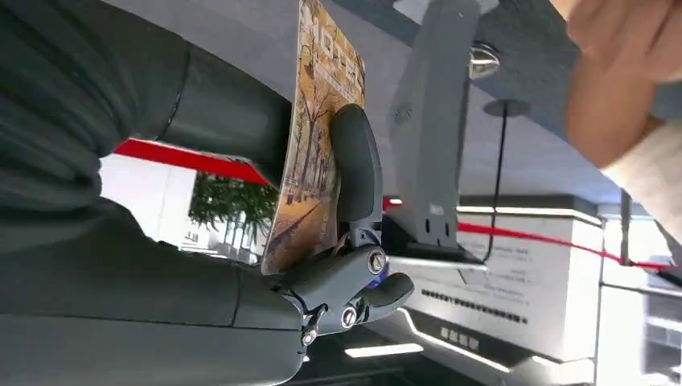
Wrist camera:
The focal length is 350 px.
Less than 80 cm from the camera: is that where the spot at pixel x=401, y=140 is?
No.
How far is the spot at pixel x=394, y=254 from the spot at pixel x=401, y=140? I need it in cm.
About 51 cm.
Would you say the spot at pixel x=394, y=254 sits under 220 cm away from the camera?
Yes.
